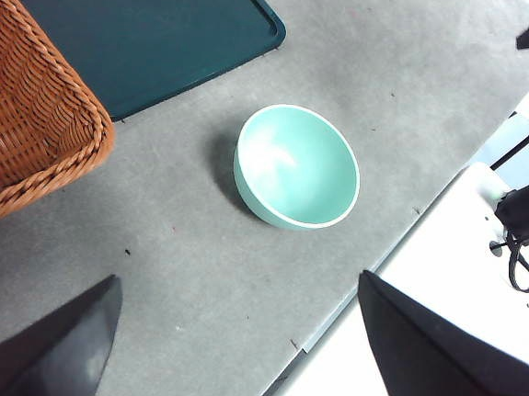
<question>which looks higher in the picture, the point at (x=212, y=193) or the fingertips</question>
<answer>the point at (x=212, y=193)</answer>
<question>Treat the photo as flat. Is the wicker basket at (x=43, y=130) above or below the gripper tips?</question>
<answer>above</answer>
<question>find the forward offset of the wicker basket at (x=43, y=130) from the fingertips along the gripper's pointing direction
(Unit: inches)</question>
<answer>8.8 inches</answer>
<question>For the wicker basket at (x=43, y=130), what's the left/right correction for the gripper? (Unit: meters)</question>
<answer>left 0.159 meters</answer>
